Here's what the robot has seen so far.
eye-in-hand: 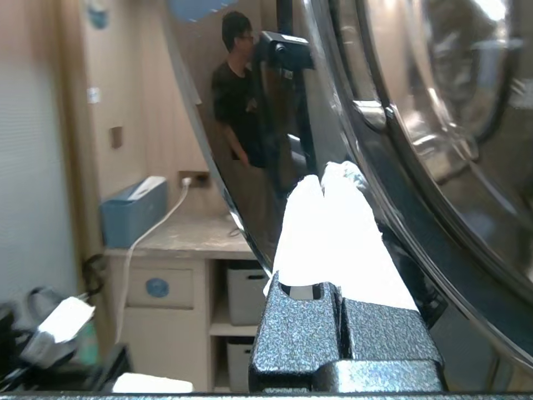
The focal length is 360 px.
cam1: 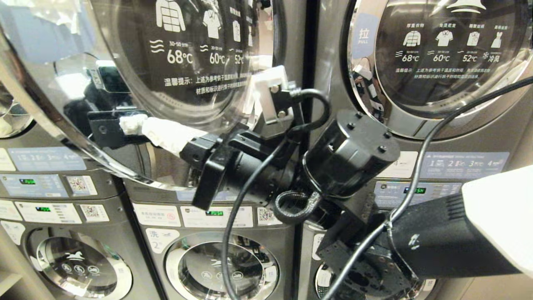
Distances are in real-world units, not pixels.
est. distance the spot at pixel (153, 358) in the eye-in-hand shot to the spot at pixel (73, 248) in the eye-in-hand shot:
0.70m
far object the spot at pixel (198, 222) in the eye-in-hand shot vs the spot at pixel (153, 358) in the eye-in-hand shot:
The spot at pixel (198, 222) in the eye-in-hand shot
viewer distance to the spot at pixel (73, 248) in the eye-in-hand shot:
1.74m
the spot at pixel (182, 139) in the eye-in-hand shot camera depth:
2.61m
